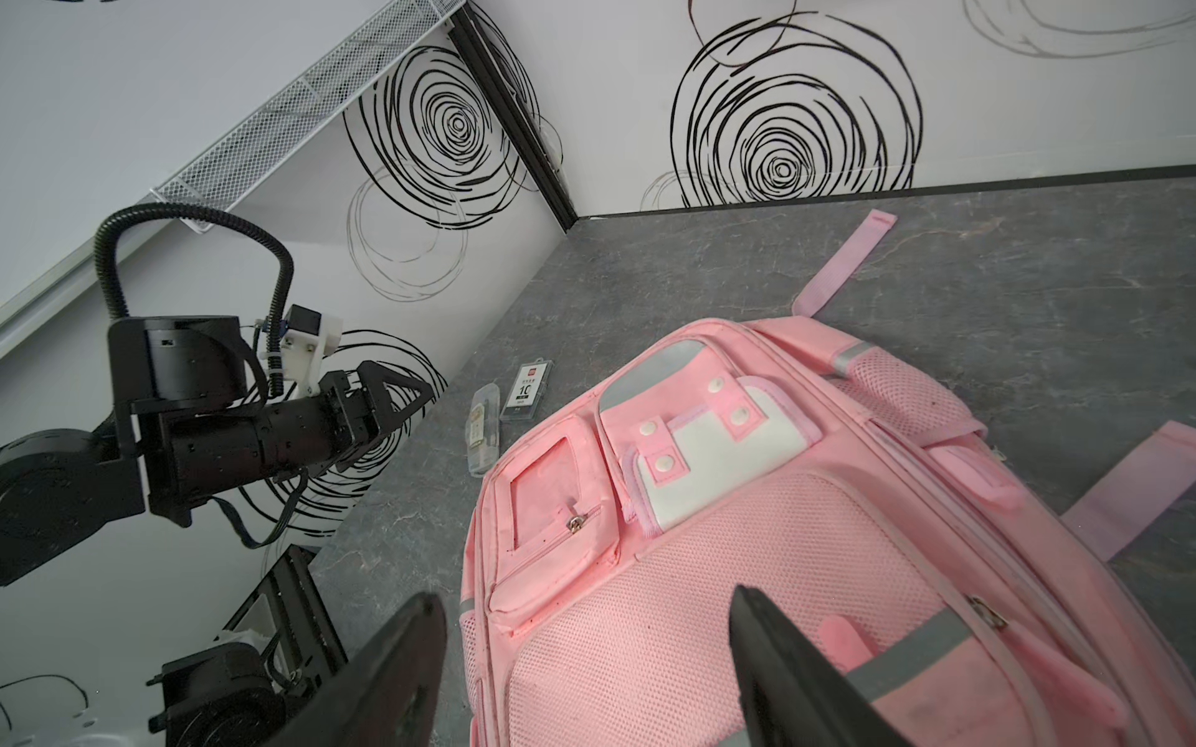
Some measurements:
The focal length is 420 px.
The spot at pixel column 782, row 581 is 12cm above the table.
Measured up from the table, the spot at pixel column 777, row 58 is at 14cm.
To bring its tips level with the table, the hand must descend 26cm.
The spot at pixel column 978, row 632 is 13cm above the table.
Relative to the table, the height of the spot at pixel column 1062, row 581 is 8cm.
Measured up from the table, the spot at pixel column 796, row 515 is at 12cm.
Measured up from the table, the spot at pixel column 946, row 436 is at 7cm.
